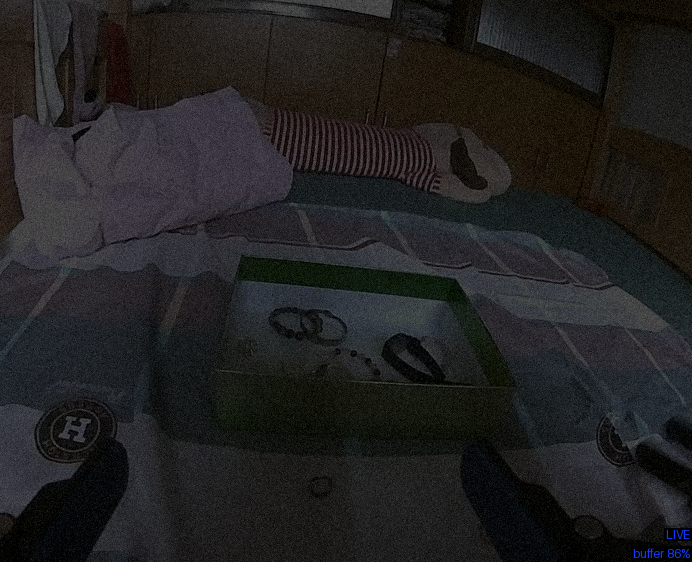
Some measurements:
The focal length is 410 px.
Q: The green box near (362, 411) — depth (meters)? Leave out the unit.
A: 0.343
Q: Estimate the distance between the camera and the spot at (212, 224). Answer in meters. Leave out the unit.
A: 0.716
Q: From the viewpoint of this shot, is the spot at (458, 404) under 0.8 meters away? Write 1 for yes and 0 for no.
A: 1
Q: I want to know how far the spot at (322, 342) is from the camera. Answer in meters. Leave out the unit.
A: 0.474
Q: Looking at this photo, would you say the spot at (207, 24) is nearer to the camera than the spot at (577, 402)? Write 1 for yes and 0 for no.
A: 0
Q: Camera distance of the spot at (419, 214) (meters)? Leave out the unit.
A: 0.986
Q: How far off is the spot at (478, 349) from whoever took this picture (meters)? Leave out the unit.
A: 0.440
